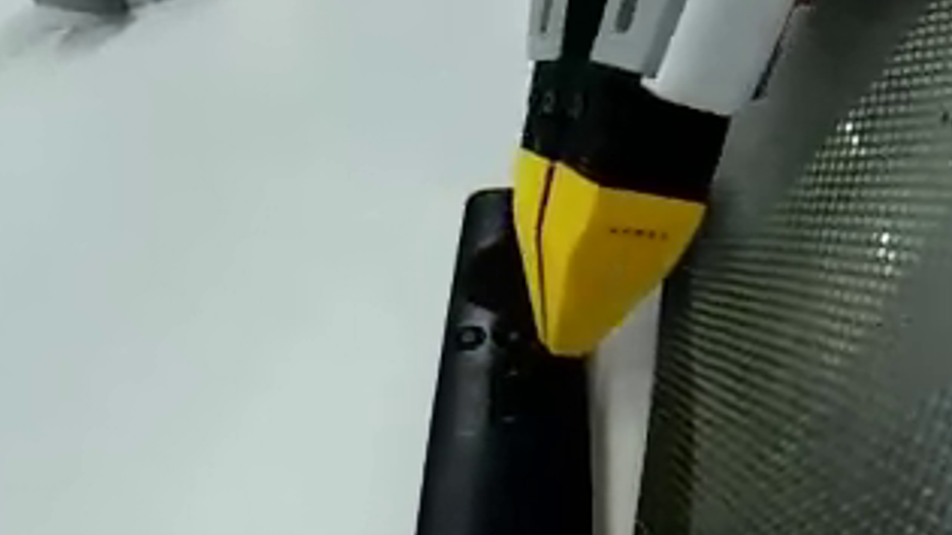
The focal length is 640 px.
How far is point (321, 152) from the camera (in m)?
0.26
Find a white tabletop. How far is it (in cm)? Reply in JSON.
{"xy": [25, 409], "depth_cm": 16.1}
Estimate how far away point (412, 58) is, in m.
0.33
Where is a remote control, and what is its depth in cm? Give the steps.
Position in the image: (497, 470)
Edges: (431, 435), (591, 444)
Size in pixels = √((591 − 431)² + (444 − 435)²) = 160 px
Actual size ≈ 3.7 cm
Depth = focal length × actual size ÷ size in pixels = 640 × 3.7 ÷ 160 = 14.8 cm
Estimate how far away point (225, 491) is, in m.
0.15
